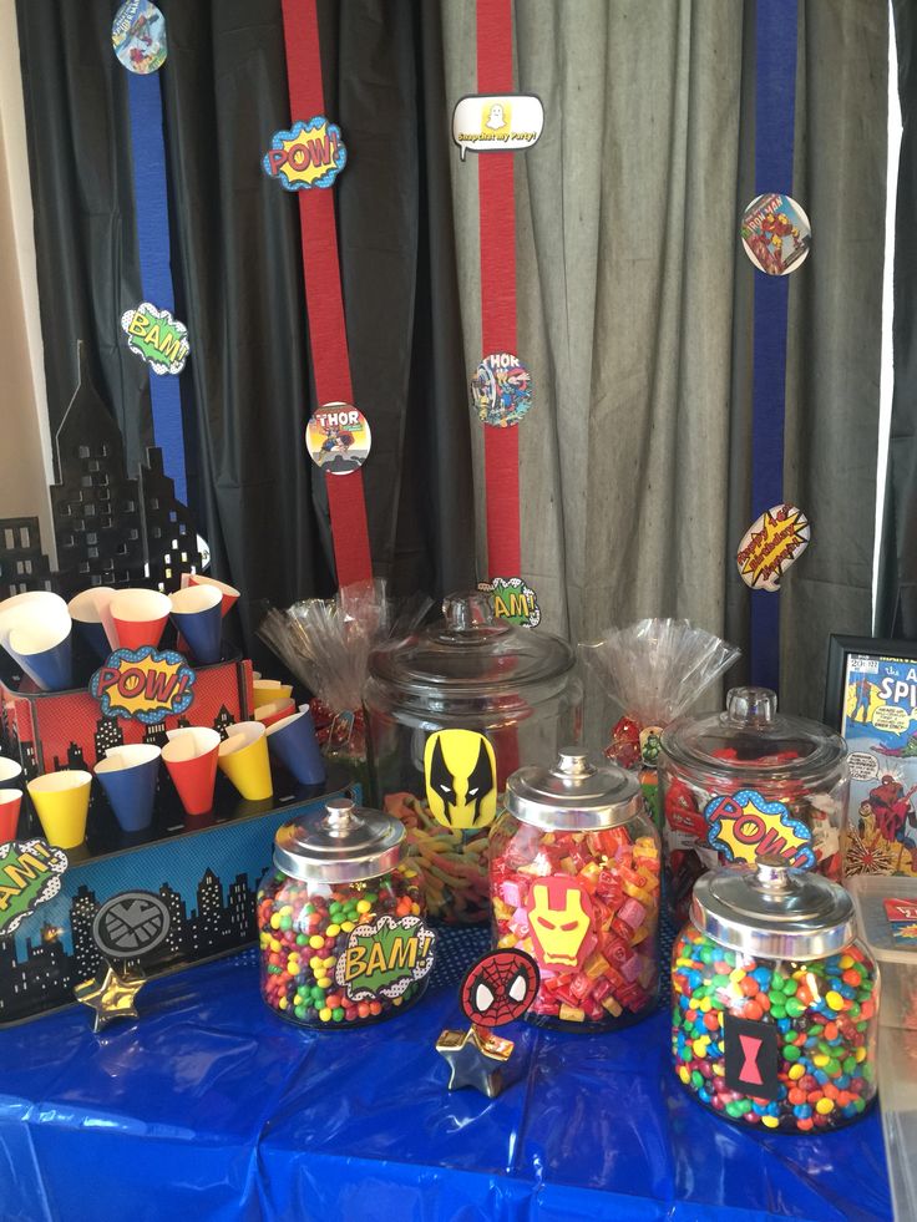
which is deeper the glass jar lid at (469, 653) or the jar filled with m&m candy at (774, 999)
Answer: glass jar lid
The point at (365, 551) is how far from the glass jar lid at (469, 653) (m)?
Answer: 0.298
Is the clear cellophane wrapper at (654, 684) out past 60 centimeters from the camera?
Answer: Yes.
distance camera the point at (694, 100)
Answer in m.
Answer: 1.558
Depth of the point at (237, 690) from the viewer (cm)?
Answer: 139.4
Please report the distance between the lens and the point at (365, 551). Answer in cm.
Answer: 168.0
